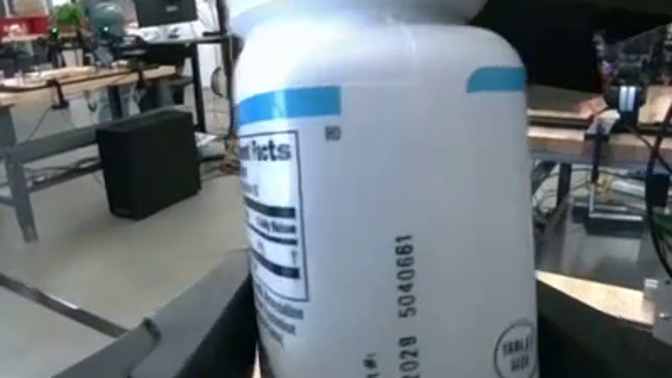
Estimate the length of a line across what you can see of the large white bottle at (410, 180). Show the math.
Real size ≈ 3.9 cm
Edge pixels: (243, 190), (529, 173)
Apparent size = √((529 - 243)² + (190 - 173)²) = 287 px
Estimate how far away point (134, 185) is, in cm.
329.7
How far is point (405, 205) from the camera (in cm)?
6.7
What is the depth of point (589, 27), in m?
0.102
